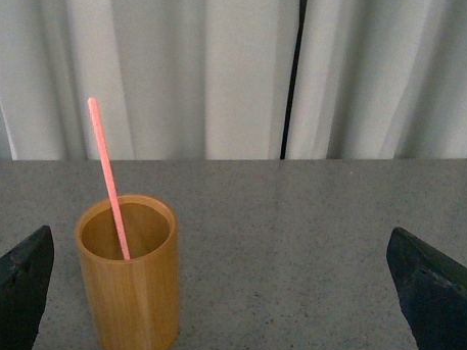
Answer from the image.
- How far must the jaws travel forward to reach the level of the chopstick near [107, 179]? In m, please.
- about 0.205 meters
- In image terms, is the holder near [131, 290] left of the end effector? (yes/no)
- yes
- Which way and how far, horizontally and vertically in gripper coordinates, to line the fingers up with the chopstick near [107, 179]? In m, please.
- left: 0.069 meters, down: 0.124 meters
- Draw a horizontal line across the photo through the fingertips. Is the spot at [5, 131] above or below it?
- above
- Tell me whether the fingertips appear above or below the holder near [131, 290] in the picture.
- above
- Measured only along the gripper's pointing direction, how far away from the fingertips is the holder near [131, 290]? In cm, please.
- about 13.1 centimeters
